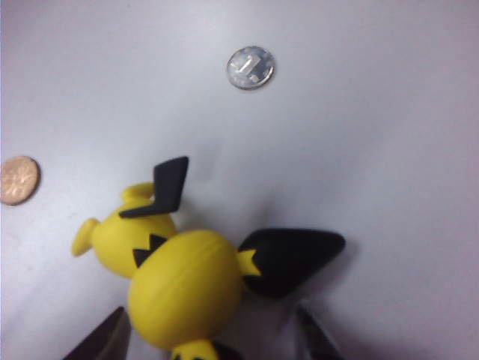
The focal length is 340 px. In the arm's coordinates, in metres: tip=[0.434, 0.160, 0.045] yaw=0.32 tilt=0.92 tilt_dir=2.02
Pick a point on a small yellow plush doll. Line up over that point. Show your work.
Small yellow plush doll: at (179, 281)
Going straight down, the gripper lands at: (211, 311)
Gap right in the picture ≈ -0.004 m
Gap up in the picture ≈ 0.008 m
Picture right, in the arm's axes = (cos(yaw), sin(yaw)) = (cos(0.32), sin(0.32)) = (0.949, 0.315)
Picture up, in the arm's axes = (-sin(yaw), cos(yaw)) = (-0.315, 0.949)
Move = gap right × picture right + gap up × picture up = -0.004 × (0.949, 0.315) + 0.008 × (-0.315, 0.949) = (-0.006, 0.006) m
Target = tip + move = (0.434, 0.160) + (-0.006, 0.006) = (0.428, 0.166) m
Length of the move = √((-0.006)² + 0.006²) = 0.008 m
Lined up already (within 0.02 m)? 0.008 < 0.02, so yes
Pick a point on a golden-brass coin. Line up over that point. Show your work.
Golden-brass coin: at (16, 180)
Going straight down, the gripper lands at: (211, 311)
Gap right in the picture ≈ -0.087 m
Gap up in the picture ≈ 0.048 m
Picture right, in the arm's axes = (cos(yaw), sin(yaw)) = (cos(0.32), sin(0.32)) = (0.949, 0.315)
Picture up, in the arm's axes = (-sin(yaw), cos(yaw)) = (-0.315, 0.949)
Move = gap right × picture right + gap up × picture up = -0.087 × (0.949, 0.315) + 0.048 × (-0.315, 0.949) = (-0.098, 0.018) m
Target = tip + move = (0.434, 0.160) + (-0.098, 0.018) = (0.336, 0.178) m
Length of the move = √((-0.098)² + 0.018²) = 0.100 m
Lined up already (within 0.02 m)? 0.100 ≥ 0.02, so no
